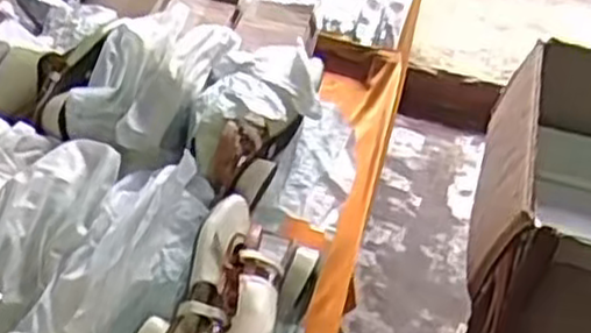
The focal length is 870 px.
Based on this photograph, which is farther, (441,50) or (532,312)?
(441,50)

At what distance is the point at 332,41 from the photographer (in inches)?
58.64

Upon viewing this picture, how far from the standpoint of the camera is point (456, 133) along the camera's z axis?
2.61 metres

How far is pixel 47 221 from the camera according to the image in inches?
32.72

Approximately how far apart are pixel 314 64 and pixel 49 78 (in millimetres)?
337

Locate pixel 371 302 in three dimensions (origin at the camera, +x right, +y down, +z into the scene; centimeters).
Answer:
(17.0, 30.6, 200.5)

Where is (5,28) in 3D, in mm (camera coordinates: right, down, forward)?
(-347, -166, 1012)

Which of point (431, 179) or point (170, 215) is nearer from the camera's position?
point (170, 215)

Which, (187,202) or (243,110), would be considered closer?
(187,202)

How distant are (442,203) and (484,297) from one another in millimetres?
1043

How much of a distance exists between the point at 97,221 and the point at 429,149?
177.0cm

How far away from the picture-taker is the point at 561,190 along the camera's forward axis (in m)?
1.49

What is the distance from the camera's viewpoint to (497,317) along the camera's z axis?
1.29 m

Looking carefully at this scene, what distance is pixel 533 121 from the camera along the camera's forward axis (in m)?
1.46

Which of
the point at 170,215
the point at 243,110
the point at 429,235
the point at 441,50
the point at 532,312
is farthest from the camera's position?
the point at 441,50

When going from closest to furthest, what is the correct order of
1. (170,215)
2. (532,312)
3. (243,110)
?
(170,215)
(243,110)
(532,312)

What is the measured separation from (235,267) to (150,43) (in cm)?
38.8

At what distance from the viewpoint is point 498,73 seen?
277.5 centimetres

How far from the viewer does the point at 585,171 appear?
1534mm

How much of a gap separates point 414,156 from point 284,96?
1509mm

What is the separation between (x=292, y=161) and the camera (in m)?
1.06

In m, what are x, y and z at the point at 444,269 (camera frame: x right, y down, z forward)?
(0.357, 0.248, 2.157)

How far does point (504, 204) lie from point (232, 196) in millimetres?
575
